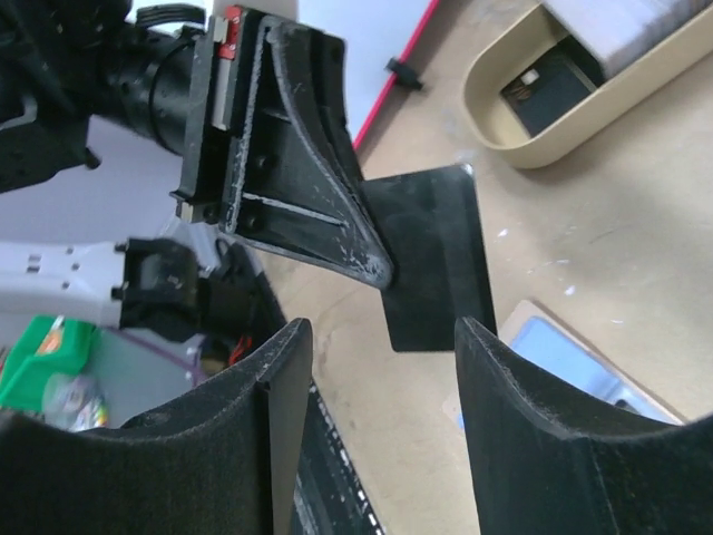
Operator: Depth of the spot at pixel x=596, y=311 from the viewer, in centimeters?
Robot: 30.3
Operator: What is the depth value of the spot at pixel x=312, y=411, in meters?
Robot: 0.457
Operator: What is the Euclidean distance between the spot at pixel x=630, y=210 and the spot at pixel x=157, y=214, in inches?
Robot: 26.6
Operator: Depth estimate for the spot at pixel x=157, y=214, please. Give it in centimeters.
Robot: 77.1
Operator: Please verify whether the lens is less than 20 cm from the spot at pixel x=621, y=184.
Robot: Nope
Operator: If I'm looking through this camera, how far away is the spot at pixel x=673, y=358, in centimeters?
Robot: 26.7
